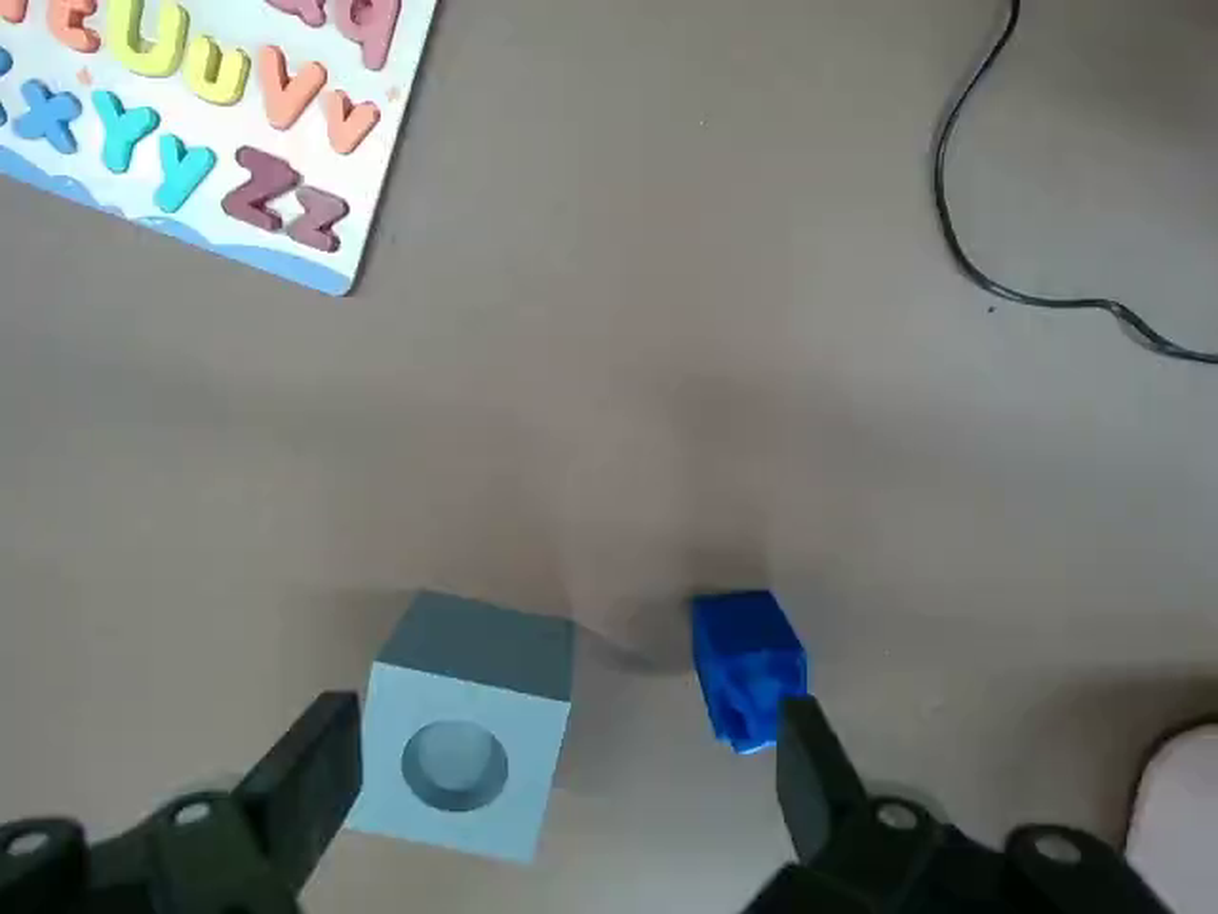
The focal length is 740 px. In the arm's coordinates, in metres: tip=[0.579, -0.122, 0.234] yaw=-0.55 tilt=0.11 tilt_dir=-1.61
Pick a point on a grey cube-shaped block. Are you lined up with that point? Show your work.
Grey cube-shaped block: pixel (467, 705)
Spot straight below the gripper: (579, 464)
Offset right in the picture ≈ -0.051 m
Offset up in the picture ≈ -0.092 m
Picture right, in the arm's axes = (cos(yaw), sin(yaw)) = (cos(-0.55), sin(-0.55)) = (0.853, -0.523)
Picture up, in the arm's axes = (-sin(yaw), cos(yaw)) = (0.523, 0.853)
Move = offset right × picture right + offset up × picture up = -0.051 × (0.853, -0.523) + (-0.092) × (0.523, 0.853) = (-0.092, -0.052) m
Goal = tip + move = (0.579, -0.122) + (-0.092, -0.052) = (0.487, -0.174) m
Distance to move = √((-0.092)² + (-0.052)²) = 0.106 m
Lined up (within 0.02 m)? 0.106 ≥ 0.02, so no
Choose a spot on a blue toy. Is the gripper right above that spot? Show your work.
Blue toy: pixel (750, 657)
Spot straight below the gripper: (579, 464)
Offset right in the picture ≈ 0.079 m
Offset up in the picture ≈ -0.079 m
Picture right, in the arm's axes = (cos(yaw), sin(yaw)) = (cos(-0.55), sin(-0.55)) = (0.853, -0.523)
Picture up, in the arm's axes = (-sin(yaw), cos(yaw)) = (0.523, 0.853)
Move = offset right × picture right + offset up × picture up = 0.079 × (0.853, -0.523) + (-0.079) × (0.523, 0.853) = (0.026, -0.109) m
Goal = tip + move = (0.579, -0.122) + (0.026, -0.109) = (0.605, -0.231) m
Distance to move = √(0.026² + (-0.109)²) = 0.112 m
Lined up (within 0.02 m)? 0.112 ≥ 0.02, so no
